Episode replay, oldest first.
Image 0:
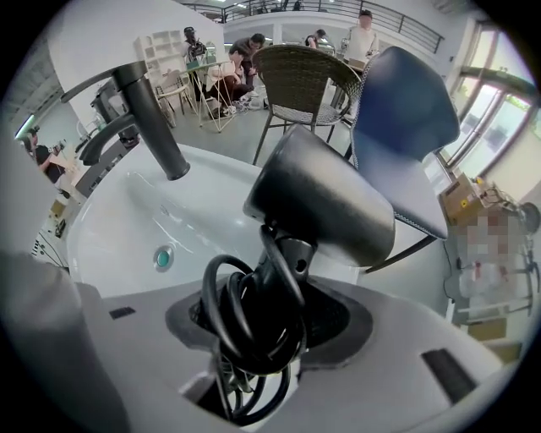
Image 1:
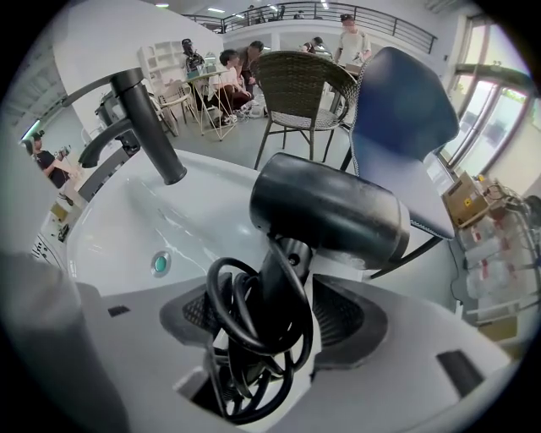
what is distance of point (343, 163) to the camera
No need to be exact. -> Point (343, 163) sits about 49 cm away.
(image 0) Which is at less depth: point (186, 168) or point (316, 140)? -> Point (316, 140) is closest.
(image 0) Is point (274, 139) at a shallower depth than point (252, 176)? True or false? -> False
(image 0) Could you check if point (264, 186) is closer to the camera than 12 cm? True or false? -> True
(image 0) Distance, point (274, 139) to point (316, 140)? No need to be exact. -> Just about 121 cm.
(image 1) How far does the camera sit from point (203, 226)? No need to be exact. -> Roughly 15 cm.
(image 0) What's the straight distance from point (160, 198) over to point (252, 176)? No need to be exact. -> Around 17 cm, point to point.
